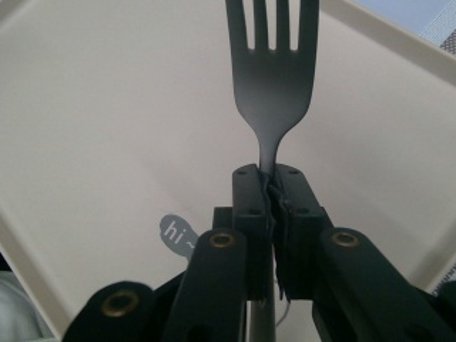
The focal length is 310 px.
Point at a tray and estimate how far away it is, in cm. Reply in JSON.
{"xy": [96, 137], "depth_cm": 22.0}
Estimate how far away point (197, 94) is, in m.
0.214
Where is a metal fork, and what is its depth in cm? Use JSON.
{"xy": [274, 73], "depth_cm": 10.1}
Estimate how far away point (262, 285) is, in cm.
7.6
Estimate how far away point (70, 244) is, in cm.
20.0
